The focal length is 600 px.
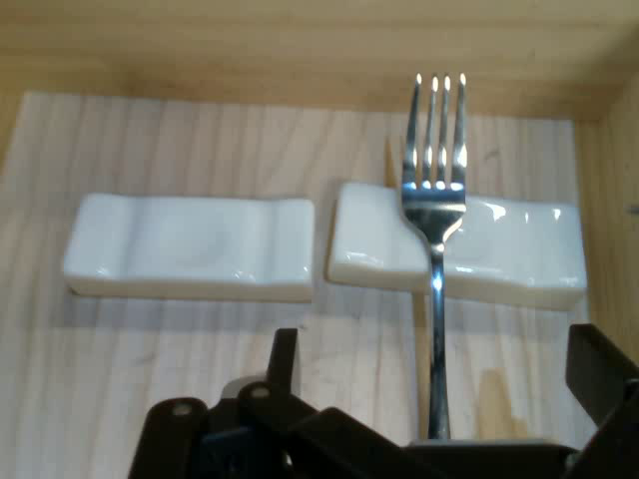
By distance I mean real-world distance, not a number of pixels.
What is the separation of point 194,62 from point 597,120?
193 mm

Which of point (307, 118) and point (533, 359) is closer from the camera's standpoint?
point (533, 359)

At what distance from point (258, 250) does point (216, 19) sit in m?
0.098

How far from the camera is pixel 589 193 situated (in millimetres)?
282

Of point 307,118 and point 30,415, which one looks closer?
point 30,415

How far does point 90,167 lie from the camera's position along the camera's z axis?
0.297 meters

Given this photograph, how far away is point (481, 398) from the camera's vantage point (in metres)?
0.252

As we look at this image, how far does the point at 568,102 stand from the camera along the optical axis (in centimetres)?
28.6

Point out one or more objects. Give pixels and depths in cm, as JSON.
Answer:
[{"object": "fork", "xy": [436, 200], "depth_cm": 25.5}]

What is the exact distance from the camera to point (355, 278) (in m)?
0.265

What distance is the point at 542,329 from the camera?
26.3 cm

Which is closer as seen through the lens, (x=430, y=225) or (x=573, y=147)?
(x=430, y=225)

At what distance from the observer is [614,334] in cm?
25.2

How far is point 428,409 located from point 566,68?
15.8 centimetres

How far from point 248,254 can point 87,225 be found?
2.85 inches

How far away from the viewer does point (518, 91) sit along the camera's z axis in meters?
0.282

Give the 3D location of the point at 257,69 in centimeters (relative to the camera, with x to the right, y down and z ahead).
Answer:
(-2.9, -7.8, 28.0)

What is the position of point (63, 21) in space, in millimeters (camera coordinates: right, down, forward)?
(-109, -92, 258)
